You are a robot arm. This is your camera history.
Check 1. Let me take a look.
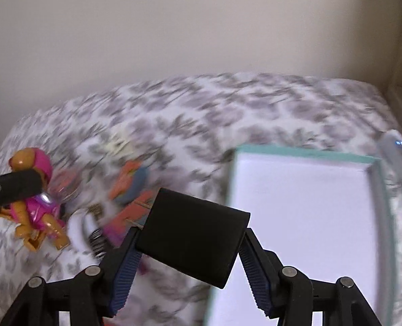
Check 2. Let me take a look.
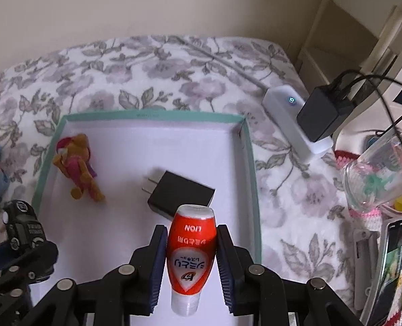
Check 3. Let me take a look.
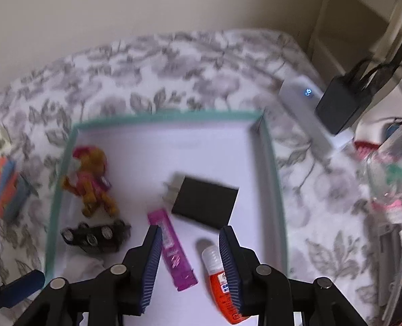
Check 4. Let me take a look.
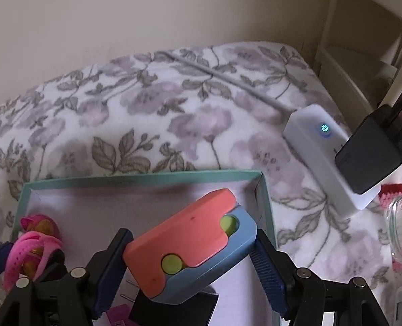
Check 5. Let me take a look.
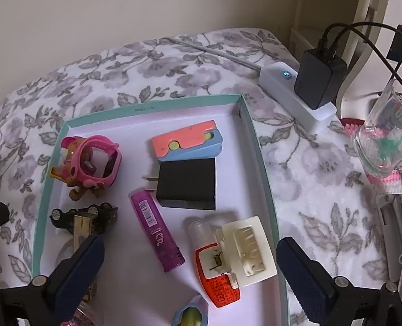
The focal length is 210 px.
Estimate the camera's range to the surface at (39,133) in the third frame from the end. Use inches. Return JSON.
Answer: {"value_in": 10.1}
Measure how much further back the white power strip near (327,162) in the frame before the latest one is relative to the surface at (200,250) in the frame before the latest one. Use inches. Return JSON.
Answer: {"value_in": 2.6}
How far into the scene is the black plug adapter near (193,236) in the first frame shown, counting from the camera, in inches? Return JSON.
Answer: {"value_in": 3.8}
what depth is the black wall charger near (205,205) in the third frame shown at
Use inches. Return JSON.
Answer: {"value_in": 6.9}
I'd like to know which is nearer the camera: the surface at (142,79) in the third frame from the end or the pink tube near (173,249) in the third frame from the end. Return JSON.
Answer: {"value": "pink tube near (173,249) in the third frame from the end"}
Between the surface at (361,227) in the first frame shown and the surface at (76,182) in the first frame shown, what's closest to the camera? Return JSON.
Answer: {"value": "surface at (361,227) in the first frame shown"}
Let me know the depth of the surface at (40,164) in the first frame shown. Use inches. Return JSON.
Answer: {"value_in": 4.5}
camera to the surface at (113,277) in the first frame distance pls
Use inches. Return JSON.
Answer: {"value_in": 2.7}
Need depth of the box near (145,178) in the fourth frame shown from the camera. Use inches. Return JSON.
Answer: {"value_in": 6.2}
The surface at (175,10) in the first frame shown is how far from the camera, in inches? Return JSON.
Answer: {"value_in": 14.2}
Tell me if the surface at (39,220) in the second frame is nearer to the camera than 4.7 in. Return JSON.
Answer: {"value": false}
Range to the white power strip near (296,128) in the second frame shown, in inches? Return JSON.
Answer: {"value_in": 9.6}
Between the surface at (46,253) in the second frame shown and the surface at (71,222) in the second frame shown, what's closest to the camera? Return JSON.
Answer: {"value": "surface at (46,253) in the second frame shown"}
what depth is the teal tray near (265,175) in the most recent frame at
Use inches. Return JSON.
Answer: {"value_in": 6.9}
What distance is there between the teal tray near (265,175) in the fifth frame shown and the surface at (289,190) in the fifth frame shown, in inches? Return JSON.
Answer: {"value_in": 1.7}
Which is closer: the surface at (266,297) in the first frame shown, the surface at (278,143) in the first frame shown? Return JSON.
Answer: {"value": "surface at (266,297) in the first frame shown"}
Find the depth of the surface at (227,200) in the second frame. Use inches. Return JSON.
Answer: {"value_in": 8.4}
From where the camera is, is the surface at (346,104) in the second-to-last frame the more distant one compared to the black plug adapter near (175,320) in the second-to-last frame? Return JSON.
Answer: {"value": true}
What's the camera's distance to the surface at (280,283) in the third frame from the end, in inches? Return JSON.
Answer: {"value_in": 2.6}
